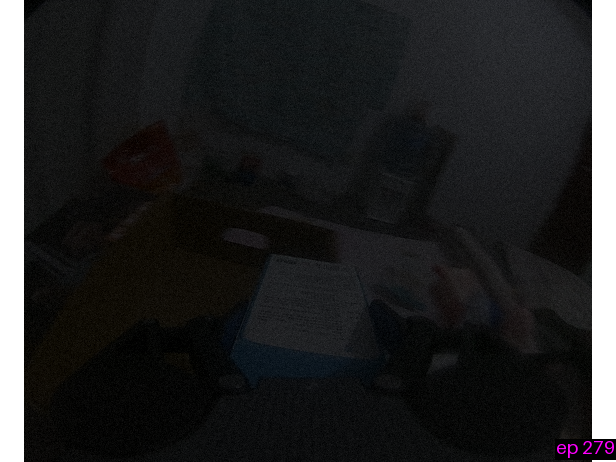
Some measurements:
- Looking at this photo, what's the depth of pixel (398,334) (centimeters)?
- 10.3 centimeters
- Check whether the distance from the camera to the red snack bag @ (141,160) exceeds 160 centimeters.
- no
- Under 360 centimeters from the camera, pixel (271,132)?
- yes
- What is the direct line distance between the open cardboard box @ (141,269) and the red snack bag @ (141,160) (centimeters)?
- 117.0 centimeters
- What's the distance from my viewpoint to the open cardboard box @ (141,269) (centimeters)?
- 33.8 centimeters
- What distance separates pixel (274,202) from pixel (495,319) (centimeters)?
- 143.7 centimeters
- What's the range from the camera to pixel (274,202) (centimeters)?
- 166.9 centimeters
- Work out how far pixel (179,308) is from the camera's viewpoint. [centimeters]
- 36.2 centimeters
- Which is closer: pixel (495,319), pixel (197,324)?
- pixel (197,324)
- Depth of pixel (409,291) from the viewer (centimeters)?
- 50.1 centimeters
